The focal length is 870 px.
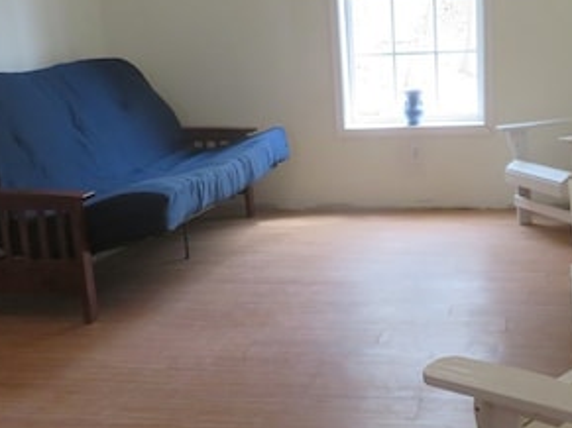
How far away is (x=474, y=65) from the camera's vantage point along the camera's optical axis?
4.75 meters

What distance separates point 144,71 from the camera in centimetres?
520

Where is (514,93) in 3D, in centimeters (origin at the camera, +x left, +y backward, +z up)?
(-122, -461, 65)

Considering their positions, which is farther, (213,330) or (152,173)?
(152,173)

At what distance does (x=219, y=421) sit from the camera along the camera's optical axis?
7.82 ft

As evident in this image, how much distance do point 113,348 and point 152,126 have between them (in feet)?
6.08

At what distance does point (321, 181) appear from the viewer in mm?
5030

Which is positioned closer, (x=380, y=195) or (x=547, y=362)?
(x=547, y=362)

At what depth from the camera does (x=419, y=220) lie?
4.59 metres

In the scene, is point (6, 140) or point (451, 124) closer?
point (6, 140)

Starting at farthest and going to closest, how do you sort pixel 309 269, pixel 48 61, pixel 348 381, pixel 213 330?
pixel 48 61
pixel 309 269
pixel 213 330
pixel 348 381

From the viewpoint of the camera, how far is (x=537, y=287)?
3305 mm

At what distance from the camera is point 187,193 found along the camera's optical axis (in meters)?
3.52

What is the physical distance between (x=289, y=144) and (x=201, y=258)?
1.18 m

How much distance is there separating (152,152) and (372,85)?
1.32 meters

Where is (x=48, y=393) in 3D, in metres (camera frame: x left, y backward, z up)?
(0.70, -2.68, -0.54)

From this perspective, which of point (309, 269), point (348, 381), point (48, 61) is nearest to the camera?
point (348, 381)

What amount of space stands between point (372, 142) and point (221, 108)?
904 millimetres

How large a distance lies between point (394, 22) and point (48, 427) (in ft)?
10.4

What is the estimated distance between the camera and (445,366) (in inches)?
51.2

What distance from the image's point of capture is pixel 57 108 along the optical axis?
405 centimetres

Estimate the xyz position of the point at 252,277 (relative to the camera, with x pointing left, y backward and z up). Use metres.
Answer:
(0.14, -3.75, -0.27)

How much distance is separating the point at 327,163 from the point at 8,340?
2.30 meters
